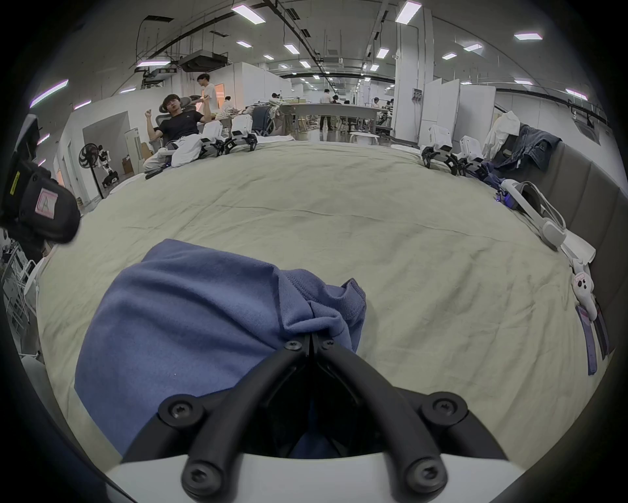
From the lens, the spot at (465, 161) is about 550 millimeters away.
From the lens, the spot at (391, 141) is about 4593 millimeters away.
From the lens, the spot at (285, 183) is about 352 millimeters away.
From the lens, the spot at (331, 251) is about 198 millimeters away.
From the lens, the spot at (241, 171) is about 439 millimeters away.
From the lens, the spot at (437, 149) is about 540 millimeters away.
